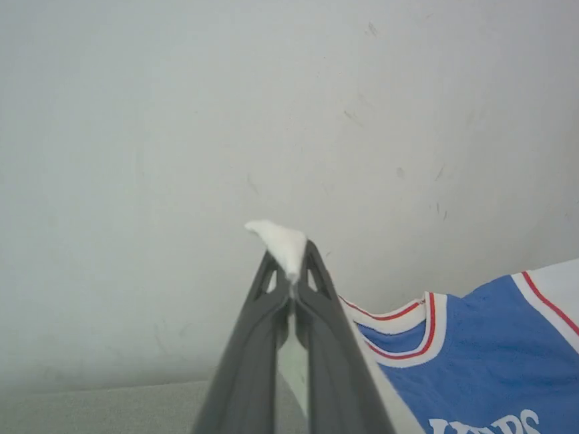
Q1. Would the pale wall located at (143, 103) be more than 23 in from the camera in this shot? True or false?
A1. False.

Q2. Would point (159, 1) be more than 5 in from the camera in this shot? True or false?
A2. True.

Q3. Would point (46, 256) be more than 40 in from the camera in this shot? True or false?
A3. False.

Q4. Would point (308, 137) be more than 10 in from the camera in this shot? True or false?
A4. True.

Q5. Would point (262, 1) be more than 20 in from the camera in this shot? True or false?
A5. False.

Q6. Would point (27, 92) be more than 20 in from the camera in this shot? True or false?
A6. False.

